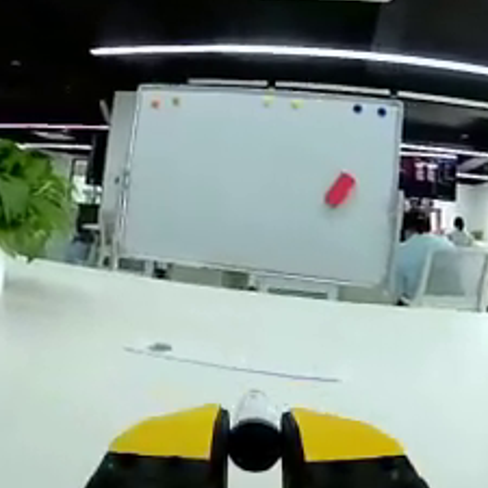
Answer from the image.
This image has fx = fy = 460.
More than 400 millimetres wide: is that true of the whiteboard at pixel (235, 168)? yes
